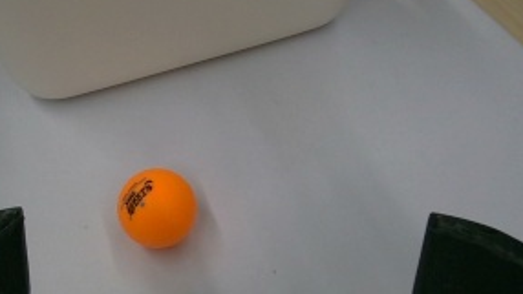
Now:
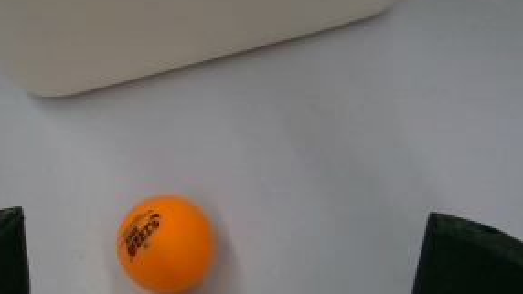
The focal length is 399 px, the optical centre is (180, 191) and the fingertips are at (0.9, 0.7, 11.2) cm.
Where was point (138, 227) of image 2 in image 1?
[135, 191]
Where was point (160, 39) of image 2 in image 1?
[146, 46]
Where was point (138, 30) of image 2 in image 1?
[127, 38]
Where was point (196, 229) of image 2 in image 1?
[182, 195]
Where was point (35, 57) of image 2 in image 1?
[42, 62]
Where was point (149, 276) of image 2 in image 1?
[143, 233]
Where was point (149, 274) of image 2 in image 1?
[143, 232]
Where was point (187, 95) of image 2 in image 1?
[169, 95]
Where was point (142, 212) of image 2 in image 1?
[139, 180]
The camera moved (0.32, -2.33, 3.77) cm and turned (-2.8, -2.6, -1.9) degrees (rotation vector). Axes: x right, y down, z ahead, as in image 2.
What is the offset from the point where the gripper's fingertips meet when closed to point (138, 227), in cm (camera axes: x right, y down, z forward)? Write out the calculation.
In image 1: (135, 191)
Lens distortion: small
Corrected for the turn = (135, 191) rotated by (2.8, 2.6, 1.9) degrees = (154, 170)
Disparity in y = 170 - 227 = -57 px
Pixels from centre = 170 - 191 = -21 px
Depth = (focal length · move down - pixels from centre · move ahead) / disparity = (399 · (-2.33) - (-21) · 3.77) / (-57) = (-929.67 - (-79.17)) / (-57) = -850.5 / (-57) = 14.9 cm
Right of the camera = (x - centre x) · depth / focal length = (138 - 180) · 14.9 / 399 = -1.6 cm
Down from the camera = (y - centre y) · depth / focal length = (227 - 191) · 14.9 / 399 = 1.3 cm
Offset = (right, down, depth) - fingertips = (-1.6, 1.3, 14.9) - (0.9, 0.7, 11.2) = (-2.5, 0.6, 3.7) cm
Between the fingers? no
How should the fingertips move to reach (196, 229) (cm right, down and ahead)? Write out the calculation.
In image 1: (182, 195)
Lens distortion: small
Corrected for the turn = (182, 195) rotated by (2.8, 2.6, 1.9) degrees = (200, 176)
Disparity in y = 176 - 229 = -53 px
Pixels from centre = 176 - 191 = -15 px
Depth = (focal length · move down - pixels from centre · move ahead) / disparity = (399 · (-2.33) - (-15) · 3.77) / (-53) = (-929.67 - (-56.55)) / (-53) = -873.12 / (-53) = 16.5 cm
Right of the camera = (x - centre x) · depth / focal length = (196 - 180) · 16.5 / 399 = 0.7 cm
Down from the camera = (y - centre y) · depth / focal length = (229 - 191) · 16.5 / 399 = 1.6 cm
Offset = (right, down, depth) - fingertips = (0.7, 1.6, 16.5) - (0.9, 0.7, 11.2) = (-0.2, 0.9, 5.3) cm
Between the fingers? no
